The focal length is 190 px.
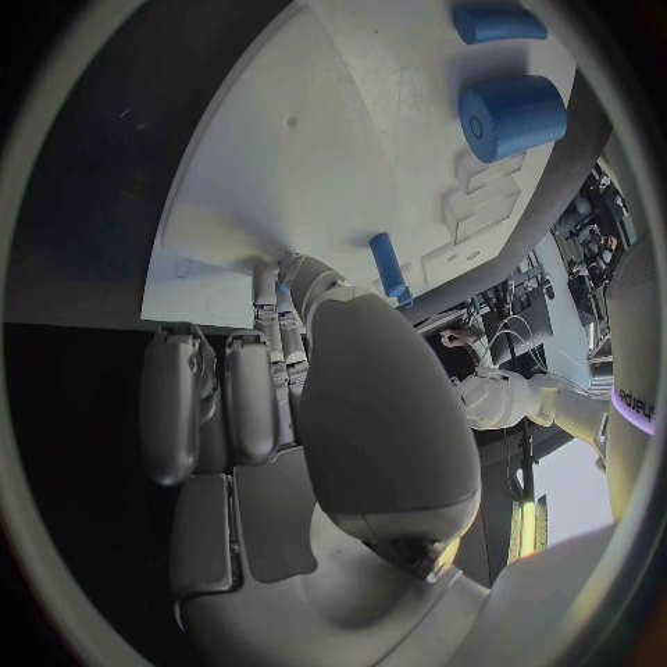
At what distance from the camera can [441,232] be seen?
165mm

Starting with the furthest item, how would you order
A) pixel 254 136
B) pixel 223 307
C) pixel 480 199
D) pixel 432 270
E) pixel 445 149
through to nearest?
pixel 432 270 → pixel 223 307 → pixel 480 199 → pixel 445 149 → pixel 254 136

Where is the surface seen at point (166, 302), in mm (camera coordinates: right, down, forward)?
(-152, -23, 137)

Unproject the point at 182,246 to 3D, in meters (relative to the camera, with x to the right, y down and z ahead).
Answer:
(-0.086, -0.041, 0.087)

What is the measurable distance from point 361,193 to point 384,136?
0.110ft

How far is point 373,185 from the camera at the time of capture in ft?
0.328

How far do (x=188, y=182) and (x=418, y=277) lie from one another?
0.273 metres

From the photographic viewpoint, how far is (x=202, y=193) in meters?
0.069

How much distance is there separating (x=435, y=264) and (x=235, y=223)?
23.2cm

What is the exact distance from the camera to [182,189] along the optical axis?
6.1 centimetres

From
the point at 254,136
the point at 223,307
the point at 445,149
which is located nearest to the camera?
the point at 254,136

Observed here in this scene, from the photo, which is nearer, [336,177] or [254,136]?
[254,136]

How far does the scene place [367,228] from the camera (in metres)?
0.135

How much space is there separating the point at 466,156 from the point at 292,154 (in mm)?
115

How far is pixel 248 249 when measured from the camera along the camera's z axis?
114 millimetres

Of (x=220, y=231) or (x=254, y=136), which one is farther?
(x=220, y=231)

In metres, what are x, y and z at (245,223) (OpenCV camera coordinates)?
(-0.048, -0.051, 0.095)

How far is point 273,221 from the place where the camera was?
0.103m

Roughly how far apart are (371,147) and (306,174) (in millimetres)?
36

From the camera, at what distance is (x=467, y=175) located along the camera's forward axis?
0.289 ft

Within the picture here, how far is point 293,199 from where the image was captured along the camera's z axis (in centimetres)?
9.5

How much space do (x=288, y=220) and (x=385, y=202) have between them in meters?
0.067
